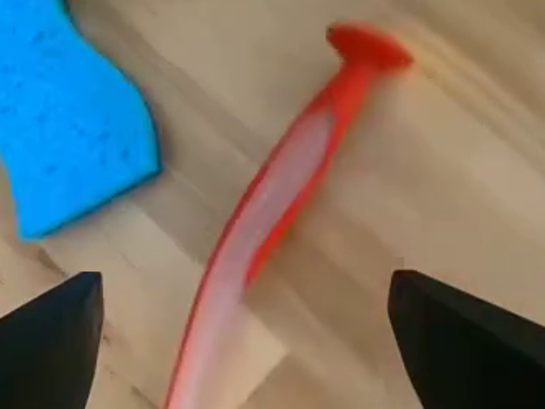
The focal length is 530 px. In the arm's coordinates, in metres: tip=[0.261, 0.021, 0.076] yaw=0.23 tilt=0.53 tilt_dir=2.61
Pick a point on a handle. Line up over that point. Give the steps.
Handle: pixel (274, 216)
Spot straight below the gripper: (332, 251)
Offset right in the image ≈ -0.015 m
Offset up in the image ≈ 0.013 m
Image right, in the arm's axes = (cos(yaw), sin(yaw)) = (cos(0.23), sin(0.23)) = (0.974, 0.228)
Image up, in the arm's axes = (-sin(yaw), cos(yaw)) = (-0.228, 0.974)
Move = offset right × image right + offset up × image up = -0.015 × (0.974, 0.228) + 0.013 × (-0.228, 0.974) = (-0.018, 0.009) m
Target = tip + move = (0.261, 0.021) + (-0.018, 0.009) = (0.243, 0.030) m
Length of the move = √((-0.018)² + 0.009²) = 0.02012 m
Lined up to begin with (within 0.02 m)? 0.02012 ≥ 0.02, so no
